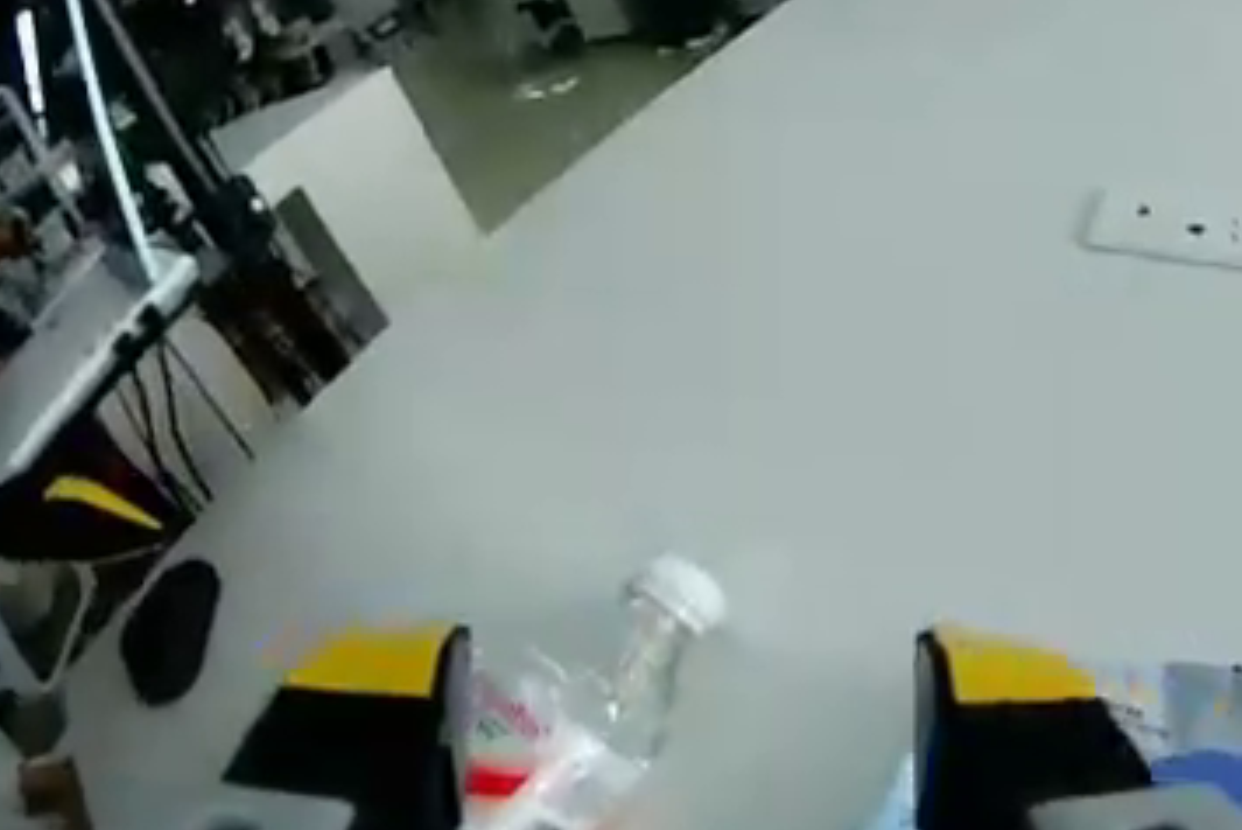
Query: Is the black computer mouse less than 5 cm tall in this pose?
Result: yes
